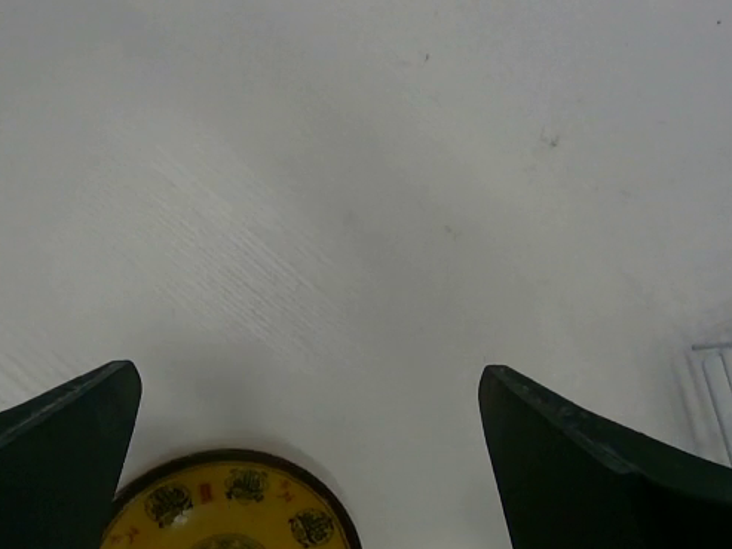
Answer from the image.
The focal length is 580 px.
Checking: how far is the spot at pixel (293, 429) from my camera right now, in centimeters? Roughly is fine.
31 centimeters.
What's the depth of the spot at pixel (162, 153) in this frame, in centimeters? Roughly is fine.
29 centimeters.
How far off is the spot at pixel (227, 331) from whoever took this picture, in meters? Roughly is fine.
0.30 meters.
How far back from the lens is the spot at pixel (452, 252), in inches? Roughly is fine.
13 inches.
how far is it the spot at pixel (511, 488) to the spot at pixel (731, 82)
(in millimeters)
404 millimeters.
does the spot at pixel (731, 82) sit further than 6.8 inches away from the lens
Yes.
